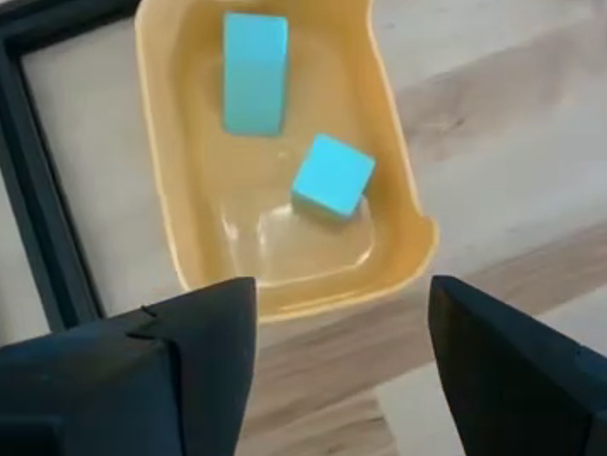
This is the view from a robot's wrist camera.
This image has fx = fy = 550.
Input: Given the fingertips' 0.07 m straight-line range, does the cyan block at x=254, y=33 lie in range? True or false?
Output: False.
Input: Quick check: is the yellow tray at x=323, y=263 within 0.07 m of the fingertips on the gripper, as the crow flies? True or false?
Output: False.
